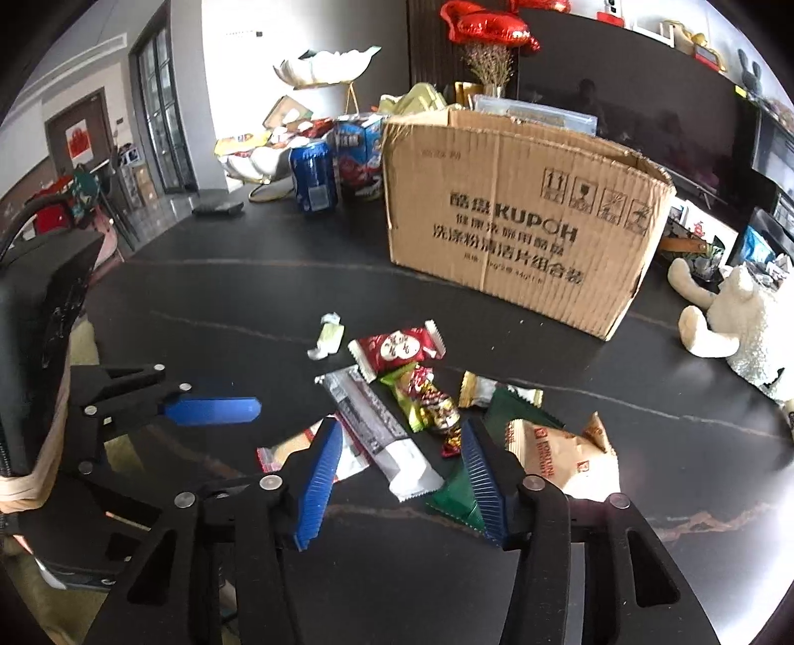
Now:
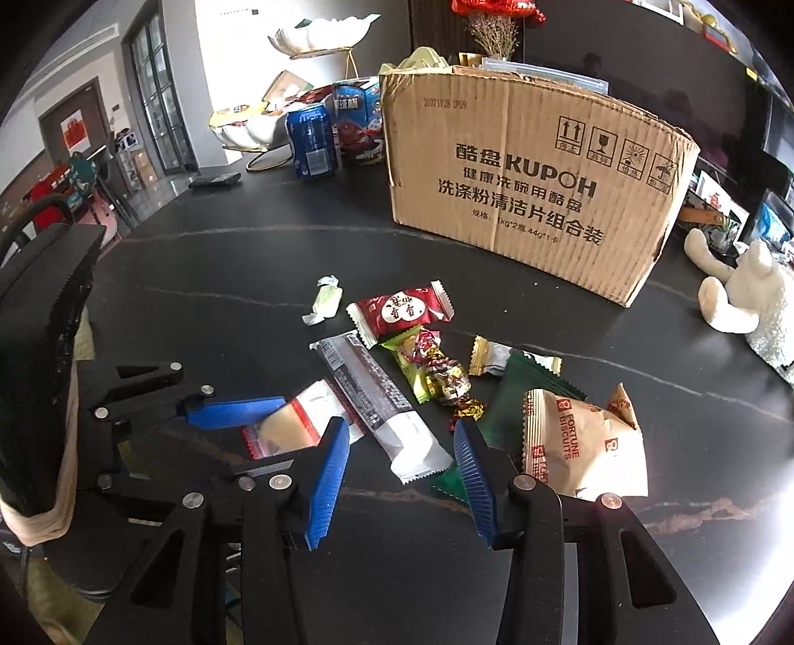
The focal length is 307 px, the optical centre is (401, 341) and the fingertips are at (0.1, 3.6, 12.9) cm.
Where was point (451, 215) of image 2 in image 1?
[444, 257]
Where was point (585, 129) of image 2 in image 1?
[568, 179]
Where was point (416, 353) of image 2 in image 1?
[411, 388]
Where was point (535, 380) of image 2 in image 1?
[517, 411]
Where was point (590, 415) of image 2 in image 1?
[564, 441]
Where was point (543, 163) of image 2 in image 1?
[529, 212]
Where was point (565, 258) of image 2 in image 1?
[549, 297]
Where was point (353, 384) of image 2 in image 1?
[356, 415]
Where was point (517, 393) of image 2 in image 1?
[500, 423]
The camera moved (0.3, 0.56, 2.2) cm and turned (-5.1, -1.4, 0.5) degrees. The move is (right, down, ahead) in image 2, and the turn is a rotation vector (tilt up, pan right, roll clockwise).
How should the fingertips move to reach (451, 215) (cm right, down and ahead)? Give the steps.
In image 1: (444, 257)
Lens distortion: too large to triangulate
Depth ≈ 24.2 cm
Right of the camera ≈ 4.2 cm
Down from the camera ≈ -10.7 cm
From the fingertips = (right, down, depth) - fingertips = (4.2, -10.7, 24.2) - (0.1, 3.6, 12.9) = (4.1, -14.3, 11.3) cm
Between the fingers? no
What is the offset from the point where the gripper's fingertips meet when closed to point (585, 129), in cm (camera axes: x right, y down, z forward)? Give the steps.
In image 1: (568, 179)
Lens distortion: too large to triangulate
Depth ≈ 12.7 cm
Right of the camera ≈ 11.2 cm
Down from the camera ≈ -12.9 cm
From the fingertips = (right, down, depth) - fingertips = (11.2, -12.9, 12.7) - (0.1, 3.6, 12.9) = (11.1, -16.5, -0.2) cm
Between the fingers? no
